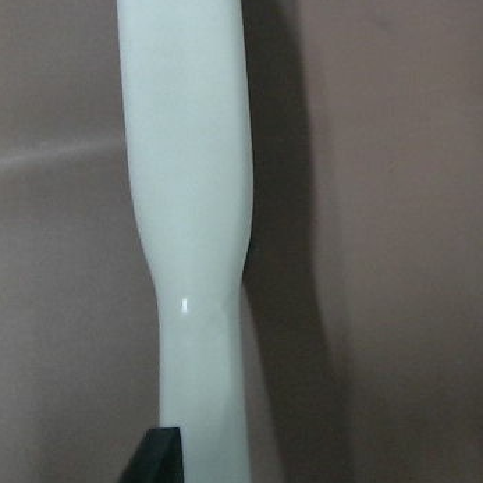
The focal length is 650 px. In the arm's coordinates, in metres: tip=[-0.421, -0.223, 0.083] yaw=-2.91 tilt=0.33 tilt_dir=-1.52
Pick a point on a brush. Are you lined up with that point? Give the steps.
Brush: pixel (185, 151)
Where the gripper would land: (357, 408)
Offset right in the picture ≈ -0.055 m
Offset up in the picture ≈ 0.083 m
Picture right, in the arm's axes = (cos(yaw), sin(yaw)) = (cos(-2.91), sin(-2.91)) = (-0.973, -0.230)
Picture up, in the arm's axes = (-sin(yaw), cos(yaw)) = (0.230, -0.973)
Move = offset right × picture right + offset up × picture up = -0.055 × (-0.973, -0.230) + 0.083 × (0.230, -0.973) = (0.073, -0.068) m
Goal = tip + move = (-0.421, -0.223) + (0.073, -0.068) = (-0.348, -0.291) m
Distance to move = √(0.073² + (-0.068)²) = 0.100 m
Lined up (within 0.02 m)? 0.100 ≥ 0.02, so no
